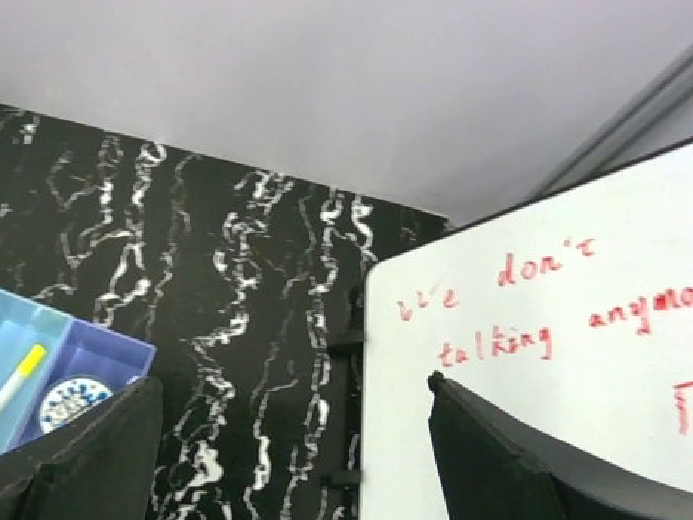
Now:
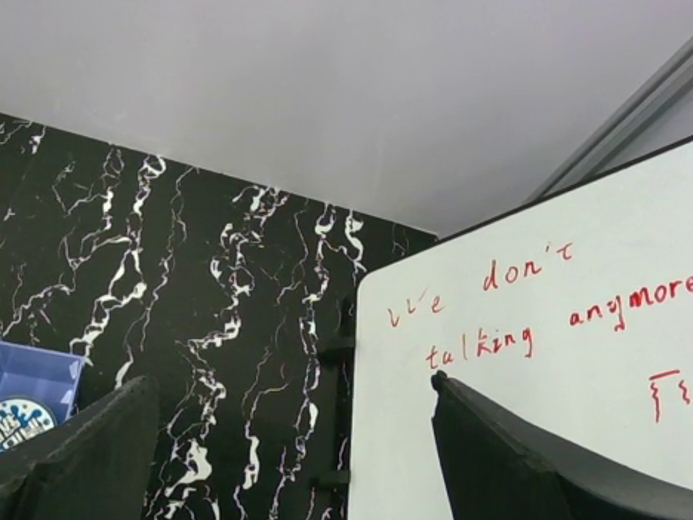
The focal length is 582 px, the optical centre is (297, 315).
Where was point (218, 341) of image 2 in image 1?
[224, 338]
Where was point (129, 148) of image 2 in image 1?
[126, 135]
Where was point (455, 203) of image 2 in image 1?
[466, 186]
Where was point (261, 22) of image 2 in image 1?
[263, 5]
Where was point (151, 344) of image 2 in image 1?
[156, 343]
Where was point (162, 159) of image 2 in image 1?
[160, 145]
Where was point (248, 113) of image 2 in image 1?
[250, 98]
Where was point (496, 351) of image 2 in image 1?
[513, 352]
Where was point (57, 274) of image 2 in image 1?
[56, 273]
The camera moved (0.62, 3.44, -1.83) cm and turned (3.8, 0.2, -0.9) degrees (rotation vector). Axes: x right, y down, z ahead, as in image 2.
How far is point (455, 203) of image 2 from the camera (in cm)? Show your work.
Same point in image 1: (466, 186)
Lens distortion: small
Corrected for the turn = (466, 186) rotated by (-3.8, -0.2, 0.9) degrees = (463, 229)
Disparity in y = 229 - 203 = 26 px
Pixels from centre = 229 - 315 = -86 px
Depth = (focal length * move down - pixels from centre * move ahead) / disparity = (582 * 3.44 - (-86) * (-1.83)) / 26 = (2002.08 - 157.38) / 26 = 1844.7 / 26 = 71.0 cm
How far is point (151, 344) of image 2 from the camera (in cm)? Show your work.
Same point in image 1: (156, 343)
Lens distortion: small
Corrected for the turn = (156, 343) rotated by (-3.8, -0.2, 0.9) degrees = (152, 380)
Disparity in y = 380 - 344 = 36 px
Pixels from centre = 380 - 315 = 65 px
Depth = (focal length * move down - pixels from centre * move ahead) / disparity = (582 * 3.44 - 65 * (-1.83)) / 36 = (2002.08 - (-118.95)) / 36 = 2121.03 / 36 = 58.9 cm
